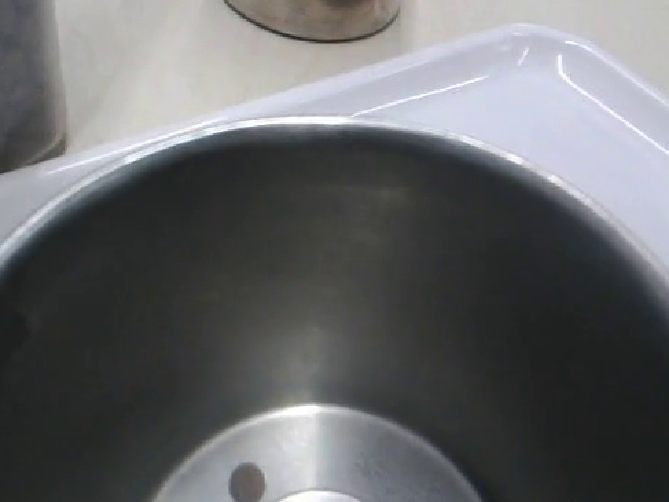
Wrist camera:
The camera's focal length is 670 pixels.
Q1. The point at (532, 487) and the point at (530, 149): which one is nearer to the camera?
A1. point at (532, 487)

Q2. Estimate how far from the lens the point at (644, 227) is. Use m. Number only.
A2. 0.22

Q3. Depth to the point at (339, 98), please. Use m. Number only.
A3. 0.23

